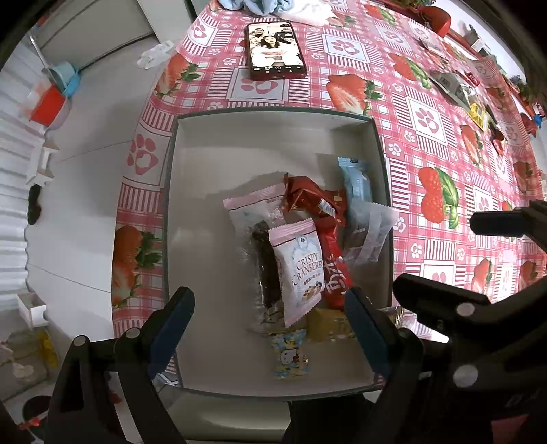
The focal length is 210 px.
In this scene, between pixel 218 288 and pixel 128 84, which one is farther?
pixel 128 84

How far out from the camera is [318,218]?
0.181 metres

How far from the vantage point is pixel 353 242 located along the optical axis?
0.578 ft

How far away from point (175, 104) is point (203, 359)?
300 mm

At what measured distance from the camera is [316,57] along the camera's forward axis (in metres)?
0.222

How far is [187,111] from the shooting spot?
0.213 m

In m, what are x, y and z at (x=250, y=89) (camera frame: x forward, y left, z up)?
(0.219, 0.024, 0.179)

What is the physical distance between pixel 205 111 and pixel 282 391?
30.1 centimetres

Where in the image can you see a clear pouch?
[371,229]

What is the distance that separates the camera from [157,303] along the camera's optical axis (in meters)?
0.197

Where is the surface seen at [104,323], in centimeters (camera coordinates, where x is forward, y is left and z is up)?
(20.5, 22.9, -12.7)

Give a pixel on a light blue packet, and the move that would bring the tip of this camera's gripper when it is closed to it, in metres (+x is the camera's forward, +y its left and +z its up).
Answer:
(356, 178), offset (0.061, -0.086, 0.089)

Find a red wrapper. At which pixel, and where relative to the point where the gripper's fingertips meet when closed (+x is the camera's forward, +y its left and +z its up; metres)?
(333,260), offset (0.043, -0.056, 0.011)

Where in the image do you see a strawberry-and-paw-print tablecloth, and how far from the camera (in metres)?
[427, 116], 0.215 metres

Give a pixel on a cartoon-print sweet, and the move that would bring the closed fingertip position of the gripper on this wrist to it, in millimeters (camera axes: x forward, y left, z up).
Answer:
[291, 355], offset (59, -23, -92)

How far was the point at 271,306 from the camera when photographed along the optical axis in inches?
6.56

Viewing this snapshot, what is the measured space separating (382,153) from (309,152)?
0.076m

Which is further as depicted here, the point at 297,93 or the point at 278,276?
the point at 297,93

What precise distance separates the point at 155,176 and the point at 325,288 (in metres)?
0.210

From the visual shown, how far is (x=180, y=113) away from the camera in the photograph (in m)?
0.211

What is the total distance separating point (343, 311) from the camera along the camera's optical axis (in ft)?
0.590

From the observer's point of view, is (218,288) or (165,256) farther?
(218,288)
